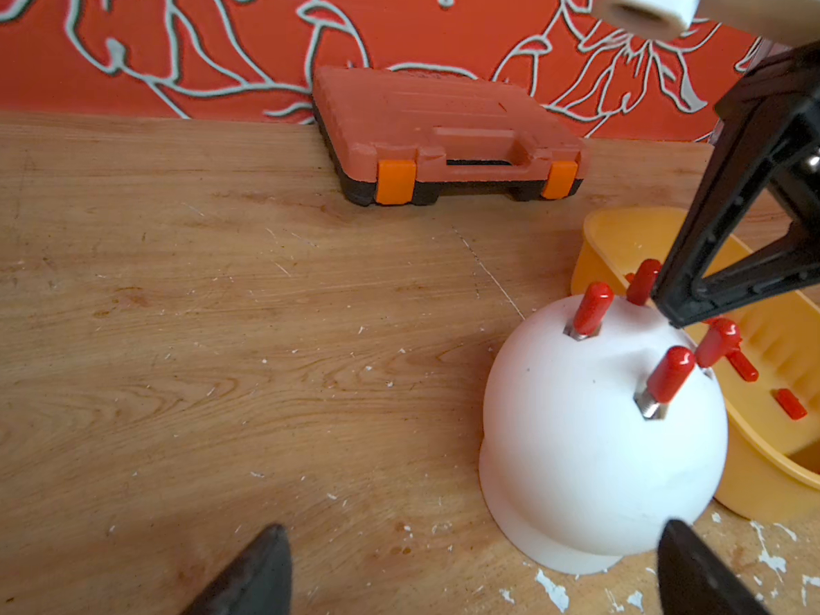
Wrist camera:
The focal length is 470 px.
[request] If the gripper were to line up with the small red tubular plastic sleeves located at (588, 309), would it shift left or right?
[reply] right
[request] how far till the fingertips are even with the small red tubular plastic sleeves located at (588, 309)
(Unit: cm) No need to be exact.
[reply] 11
